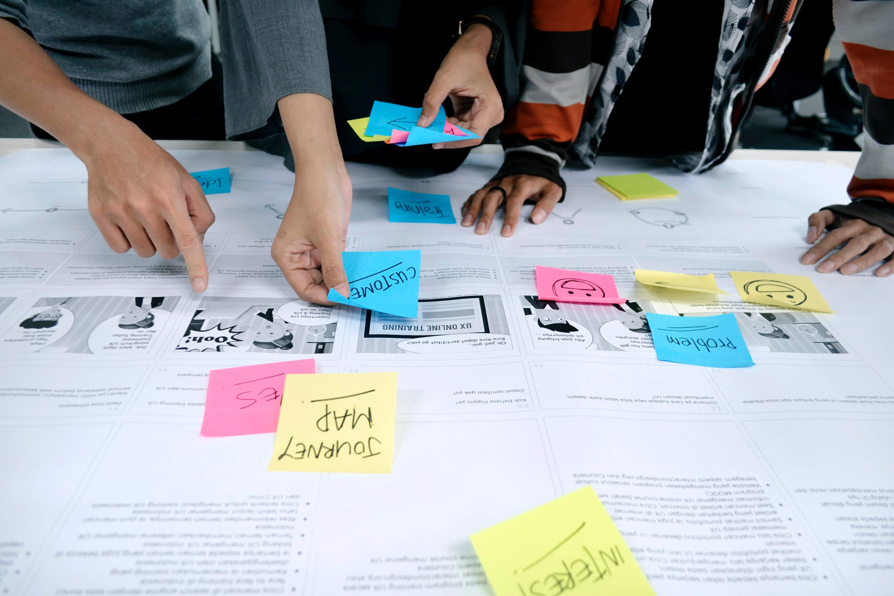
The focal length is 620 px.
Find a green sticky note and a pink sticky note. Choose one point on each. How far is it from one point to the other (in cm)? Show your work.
Green sticky note: at (636, 187), depth: about 68.1 cm
Pink sticky note: at (248, 398), depth: about 38.3 cm
Gap across the image: about 37.6 cm
Depth gap = 68.1 - 38.3 = 29.8 cm
Straight-line distance = sqrt(gap across the image^2 + depth gap^2) = sqrt(37.6^2 + 29.8^2) = 48.0 cm
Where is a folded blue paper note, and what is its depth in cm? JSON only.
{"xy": [699, 340], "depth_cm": 44.7}
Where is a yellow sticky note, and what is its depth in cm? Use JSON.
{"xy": [336, 423], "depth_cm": 36.4}
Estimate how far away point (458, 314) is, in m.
0.466
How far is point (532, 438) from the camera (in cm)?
36.7
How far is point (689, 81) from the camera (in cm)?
75.2
